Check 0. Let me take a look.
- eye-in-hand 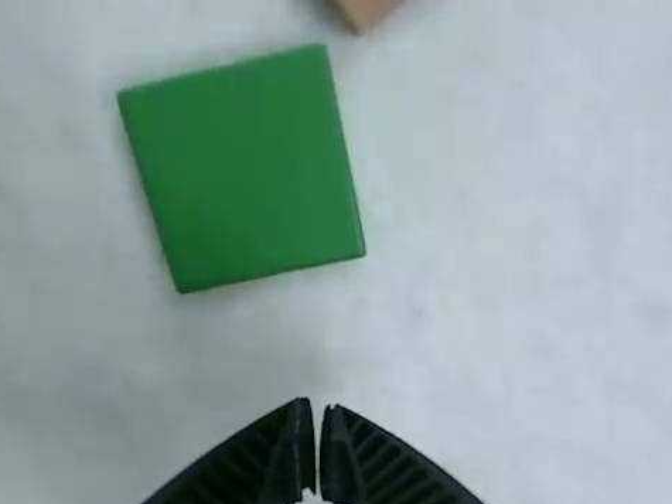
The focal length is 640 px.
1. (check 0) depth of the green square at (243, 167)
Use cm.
10.8 cm
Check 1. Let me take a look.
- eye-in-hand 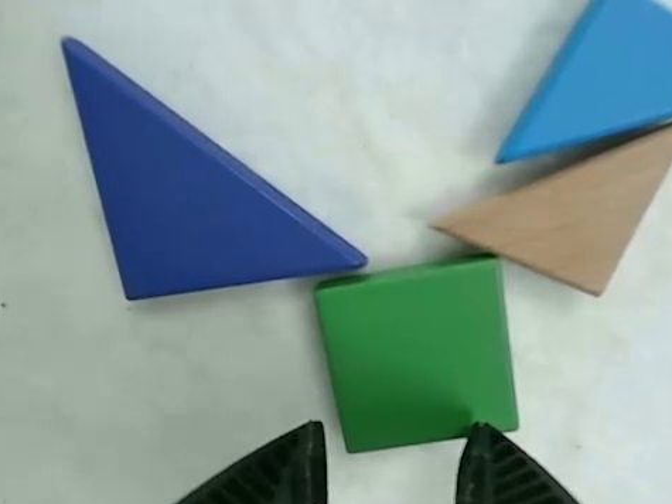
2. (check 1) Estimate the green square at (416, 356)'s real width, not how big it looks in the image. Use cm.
3.5 cm
